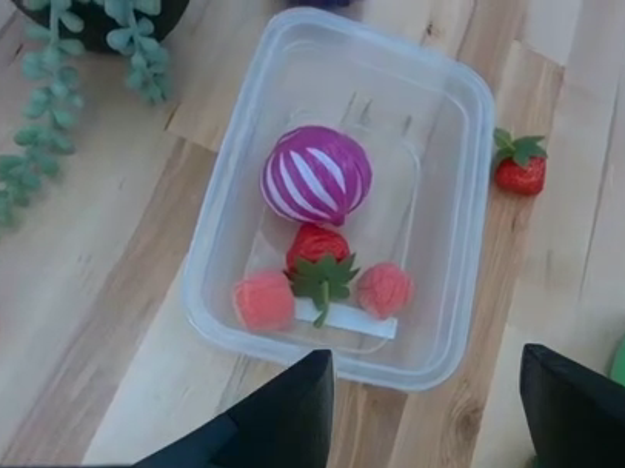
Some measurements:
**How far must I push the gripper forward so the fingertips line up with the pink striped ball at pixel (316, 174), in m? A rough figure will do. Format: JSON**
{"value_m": 0.13}

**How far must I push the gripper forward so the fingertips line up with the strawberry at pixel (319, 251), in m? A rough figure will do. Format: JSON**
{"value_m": 0.13}

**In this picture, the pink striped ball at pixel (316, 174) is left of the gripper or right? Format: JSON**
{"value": "left"}

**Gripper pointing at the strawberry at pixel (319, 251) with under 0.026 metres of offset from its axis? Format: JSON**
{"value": false}

